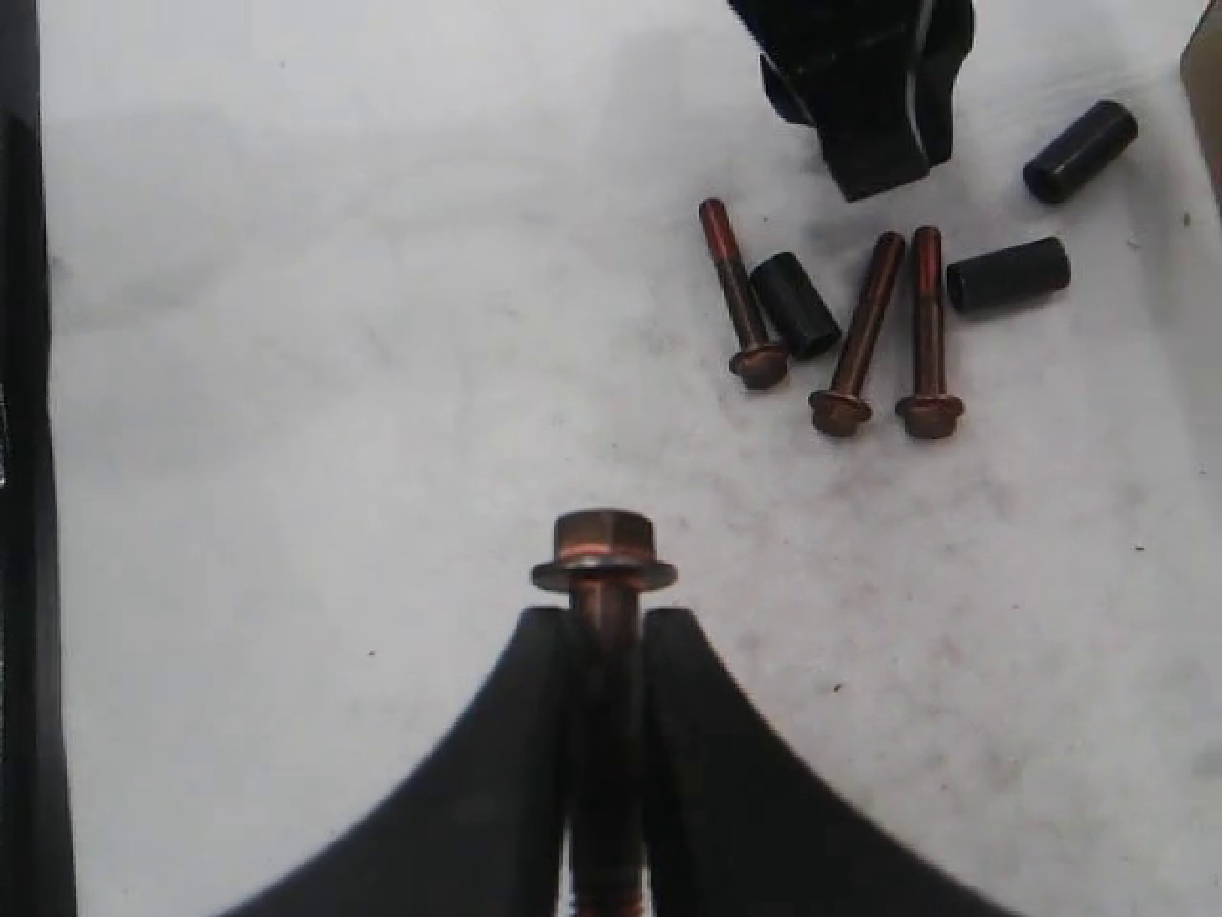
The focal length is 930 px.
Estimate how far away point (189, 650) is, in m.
0.33
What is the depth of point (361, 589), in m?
0.32
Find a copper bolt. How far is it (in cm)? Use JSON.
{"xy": [930, 415], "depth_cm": 29.4}
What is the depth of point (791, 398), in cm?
31.7
